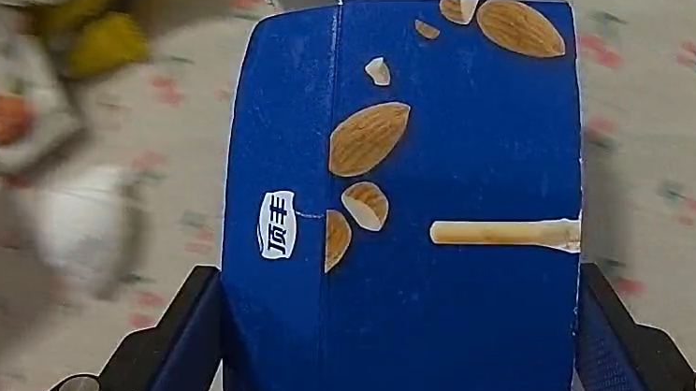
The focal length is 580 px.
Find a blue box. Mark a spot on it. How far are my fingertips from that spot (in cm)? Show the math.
Where the fingertips would meet: at (403, 286), depth ≈ 12.9 cm
Blue box: at (375, 331), depth ≈ 10.4 cm
Ahead = object depth − fingertip depth = 10.4 − 12.9 = -2.5 cm
Right of the fingertips ≈ -0.5 cm
Down from the fingertips ≈ 0.2 cm
Distance = √(ahead² + right² + down²) = √((-2.5)² + (-0.5)² + 0.2²) = 2.6 cm
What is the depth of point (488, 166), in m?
0.107
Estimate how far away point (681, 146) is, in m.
0.163
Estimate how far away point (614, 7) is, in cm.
18.1
